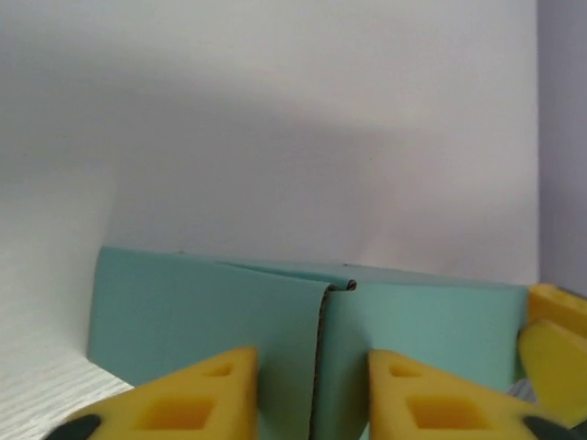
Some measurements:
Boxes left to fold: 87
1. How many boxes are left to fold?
87 boxes
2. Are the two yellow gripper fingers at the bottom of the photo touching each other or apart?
Apart
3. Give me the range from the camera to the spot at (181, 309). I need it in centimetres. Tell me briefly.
Roughly 11.5 cm.
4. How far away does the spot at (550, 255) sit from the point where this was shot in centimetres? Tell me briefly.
About 65.1 cm.
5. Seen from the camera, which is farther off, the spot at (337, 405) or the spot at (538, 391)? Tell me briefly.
The spot at (538, 391), by depth.
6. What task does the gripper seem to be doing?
It seems to be grasping or handling a teal cardboard item.
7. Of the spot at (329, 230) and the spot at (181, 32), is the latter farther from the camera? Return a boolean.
false
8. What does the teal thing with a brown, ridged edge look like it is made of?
Corrugated cardboard
